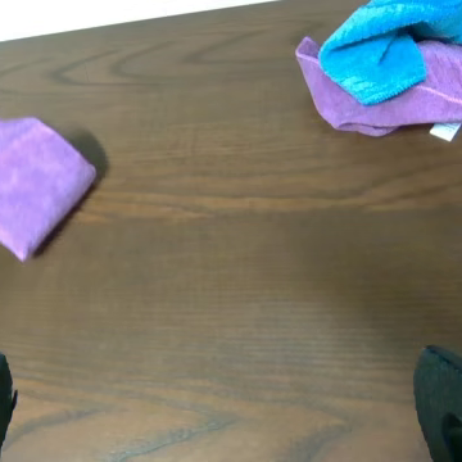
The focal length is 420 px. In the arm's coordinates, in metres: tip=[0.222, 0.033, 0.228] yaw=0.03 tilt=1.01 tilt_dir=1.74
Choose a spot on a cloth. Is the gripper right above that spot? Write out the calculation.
Cloth: pixel (32, 180)
Going straight down, the gripper lands at: (274, 459)
Gap right in the image ~ -0.222 m
Gap up in the image ~ 0.247 m
Image right, in the arm's axes = (cos(yaw), sin(yaw)) = (cos(0.03), sin(0.03)) = (1.000, 0.030)
Image up, in the arm's axes = (-sin(yaw), cos(yaw)) = (-0.030, 1.000)
Move = gap right * image right + gap up * image up = -0.222 * (1.000, 0.030) + 0.247 * (-0.030, 1.000) = (-0.229, 0.240) m
New position = tip + move = (0.222, 0.033) + (-0.229, 0.240) = (-0.007, 0.273) m
Length of the move = sqrt((-0.229)**2 + 0.240**2) = 0.332 m
Lined up (within 0.02 m)? 0.332 >= 0.02, so no
